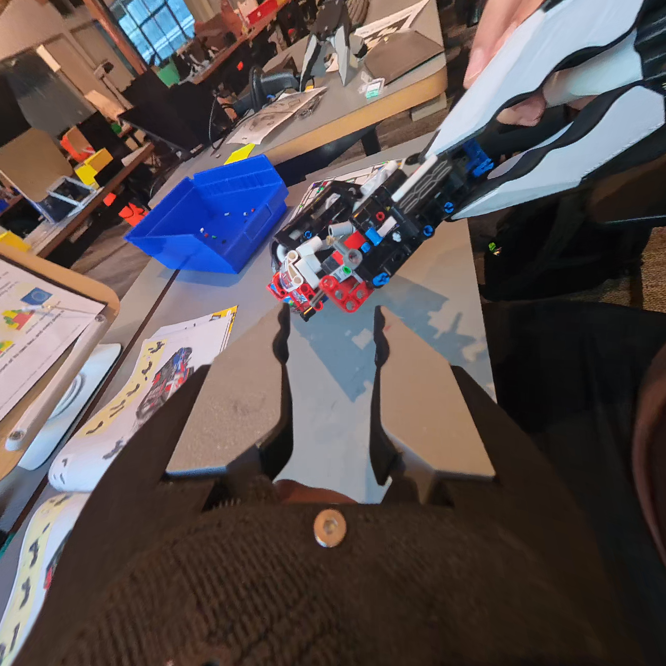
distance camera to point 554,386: 11.2 inches.
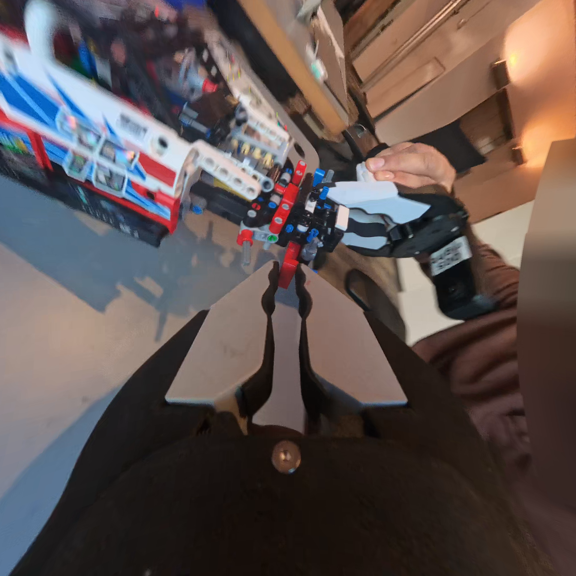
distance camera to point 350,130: 31.2 inches.
